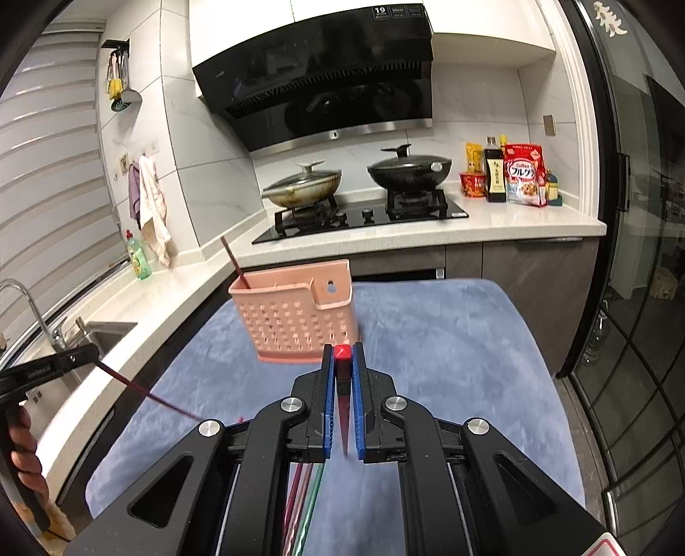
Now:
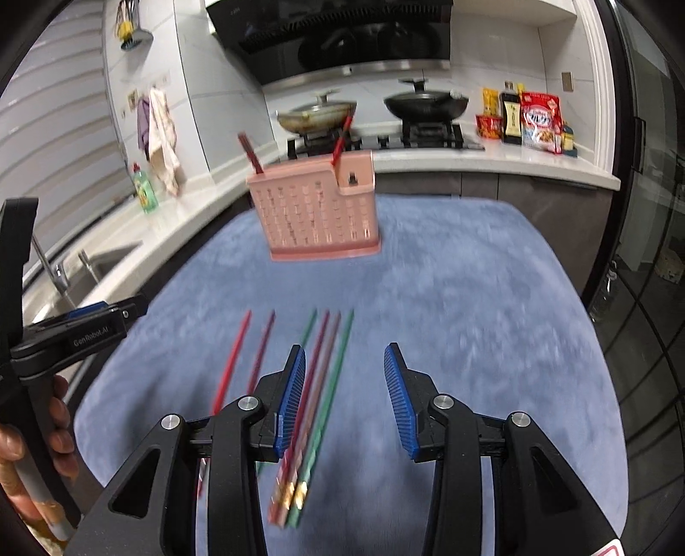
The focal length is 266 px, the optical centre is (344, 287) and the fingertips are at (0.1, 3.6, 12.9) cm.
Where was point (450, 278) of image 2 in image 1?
[424, 383]
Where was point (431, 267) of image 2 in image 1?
[407, 372]
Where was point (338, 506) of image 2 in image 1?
out of view
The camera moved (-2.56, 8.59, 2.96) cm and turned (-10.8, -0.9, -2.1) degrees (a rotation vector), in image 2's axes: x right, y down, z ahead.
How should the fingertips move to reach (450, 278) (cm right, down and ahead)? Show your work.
Match in image 1: (424, 383)
Lens distortion: too large to triangulate
Depth by eye: about 33.5 cm
Right of the camera: about 14.1 cm
Down from the camera: about -1.2 cm
From the fingertips = (right, down, depth) - fingertips = (14.1, -1.2, 33.5) - (0.1, 3.6, 12.9) = (14.0, -4.8, 20.6) cm
Between the fingers? no
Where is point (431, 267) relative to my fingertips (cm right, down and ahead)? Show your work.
Match in image 1: (407, 372)
Lens distortion: too large to triangulate
Depth by eye: about 36.0 cm
Right of the camera: about 12.2 cm
Down from the camera: about -2.8 cm
From the fingertips = (right, down, depth) - fingertips = (12.2, -2.8, 36.0) - (0.1, 3.6, 12.9) = (12.1, -6.4, 23.1) cm
Between the fingers? no
